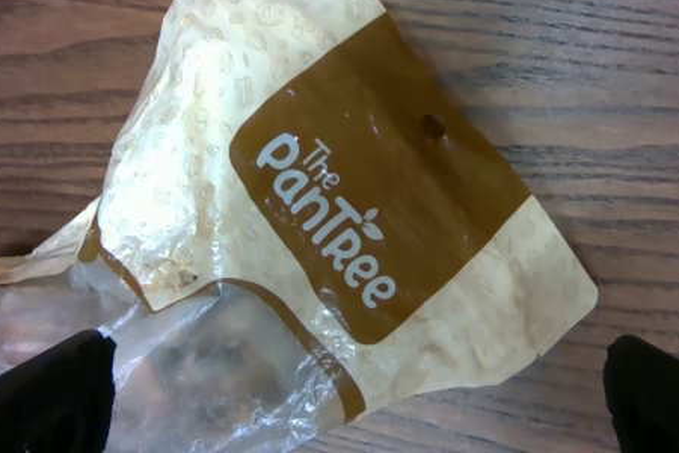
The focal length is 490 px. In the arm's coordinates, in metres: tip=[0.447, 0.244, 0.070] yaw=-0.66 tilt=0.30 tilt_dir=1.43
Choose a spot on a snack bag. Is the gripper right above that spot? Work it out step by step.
Snack bag: pixel (317, 263)
Spot straight below the gripper: (394, 280)
Offset right in the image ≈ -0.021 m
Offset up in the image ≈ 0.004 m
Image right, in the arm's axes = (cos(yaw), sin(yaw)) = (cos(-0.66), sin(-0.66)) = (0.790, -0.613)
Image up, in the arm's axes = (-sin(yaw), cos(yaw)) = (0.613, 0.790)
Move = offset right × image right + offset up × image up = -0.021 × (0.790, -0.613) + 0.004 × (0.613, 0.790) = (-0.014, 0.016) m
Goal = tip + move = (0.447, 0.244) + (-0.014, 0.016) = (0.433, 0.260) m
Distance to move = √((-0.014)² + 0.016²) = 0.021 m
Lined up (within 0.02 m)? 0.021 ≥ 0.02, so no
